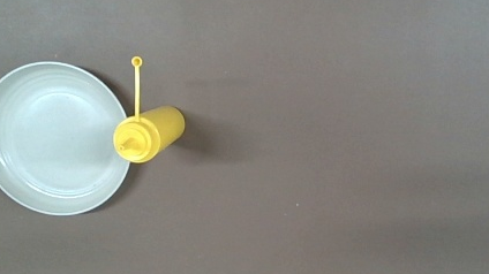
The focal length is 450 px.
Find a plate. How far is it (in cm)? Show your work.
Pixel: (47, 119)
Edge pixels: (53, 62), (53, 214)
Span in pixels = 214 - 62 = 152 px
Real span: about 19.8 cm
Distance = focal length * real span / span in pixels = 450 * 19.8 / 152 = 58.6 cm
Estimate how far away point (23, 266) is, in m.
0.625
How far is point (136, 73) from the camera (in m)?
0.444
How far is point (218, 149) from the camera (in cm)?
58.9
